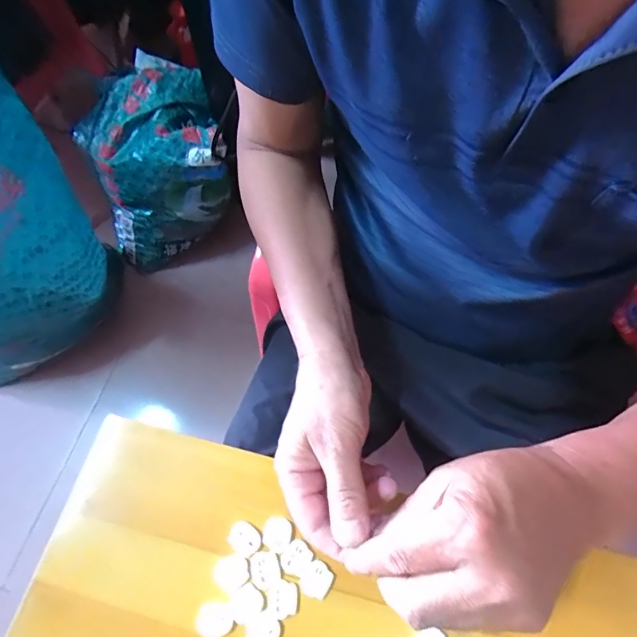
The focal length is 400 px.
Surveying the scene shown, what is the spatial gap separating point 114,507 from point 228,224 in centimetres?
79.5

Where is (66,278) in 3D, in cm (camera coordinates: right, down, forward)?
(-41.3, -6.5, 65.8)

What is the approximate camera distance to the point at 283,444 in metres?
0.28

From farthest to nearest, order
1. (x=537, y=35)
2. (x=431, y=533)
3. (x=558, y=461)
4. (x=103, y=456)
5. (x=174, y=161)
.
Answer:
(x=174, y=161) → (x=103, y=456) → (x=558, y=461) → (x=431, y=533) → (x=537, y=35)

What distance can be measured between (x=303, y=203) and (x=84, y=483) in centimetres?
28.6

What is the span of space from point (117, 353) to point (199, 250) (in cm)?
30.8

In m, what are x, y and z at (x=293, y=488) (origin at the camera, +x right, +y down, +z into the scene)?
(-0.017, 0.113, 0.267)

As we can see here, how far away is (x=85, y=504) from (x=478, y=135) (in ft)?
1.21

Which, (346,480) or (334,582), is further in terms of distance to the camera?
(334,582)

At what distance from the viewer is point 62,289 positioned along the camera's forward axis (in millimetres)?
669

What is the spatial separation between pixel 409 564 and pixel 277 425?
0.717 ft

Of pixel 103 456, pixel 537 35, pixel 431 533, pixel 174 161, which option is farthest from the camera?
pixel 174 161

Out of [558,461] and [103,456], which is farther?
[103,456]

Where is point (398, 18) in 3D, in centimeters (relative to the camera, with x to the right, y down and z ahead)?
(4.0, -15.0, 20.1)

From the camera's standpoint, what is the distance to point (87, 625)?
0.28 metres

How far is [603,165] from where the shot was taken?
21.4 centimetres

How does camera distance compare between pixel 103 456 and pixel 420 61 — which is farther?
pixel 103 456

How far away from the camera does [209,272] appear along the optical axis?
107.9cm

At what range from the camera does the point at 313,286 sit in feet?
1.04

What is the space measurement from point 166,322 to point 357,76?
893 millimetres

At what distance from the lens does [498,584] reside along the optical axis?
0.19 metres

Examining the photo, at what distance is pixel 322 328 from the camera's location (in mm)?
293

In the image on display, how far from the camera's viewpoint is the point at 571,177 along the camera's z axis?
0.744 feet
